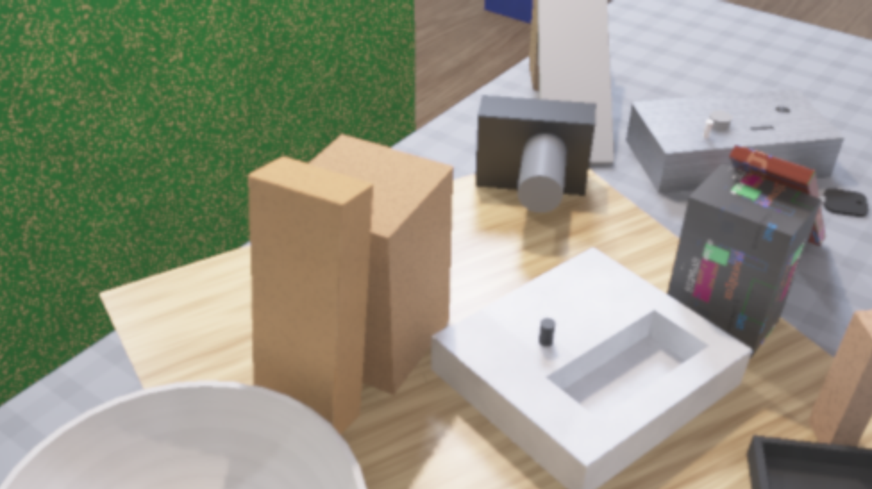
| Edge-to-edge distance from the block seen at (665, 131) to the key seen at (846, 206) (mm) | 12 mm |
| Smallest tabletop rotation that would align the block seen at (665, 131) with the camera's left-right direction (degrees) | 9° |
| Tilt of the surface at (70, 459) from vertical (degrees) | 35° |
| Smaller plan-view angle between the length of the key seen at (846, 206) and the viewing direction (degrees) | 76° |
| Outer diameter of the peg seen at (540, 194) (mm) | 27 mm |
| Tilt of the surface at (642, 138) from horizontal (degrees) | 89° |
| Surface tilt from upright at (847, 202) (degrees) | 89° |
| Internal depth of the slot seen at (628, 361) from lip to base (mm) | 19 mm |
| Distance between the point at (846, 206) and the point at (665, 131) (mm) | 123 mm |
